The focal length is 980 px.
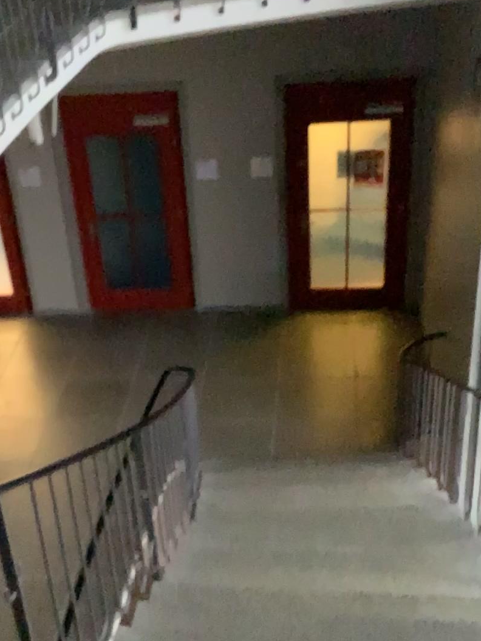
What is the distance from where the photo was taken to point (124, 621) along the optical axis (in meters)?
3.86

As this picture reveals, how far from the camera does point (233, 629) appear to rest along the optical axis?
3816mm

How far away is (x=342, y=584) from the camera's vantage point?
4425 mm

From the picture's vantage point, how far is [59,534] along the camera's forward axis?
3123 millimetres
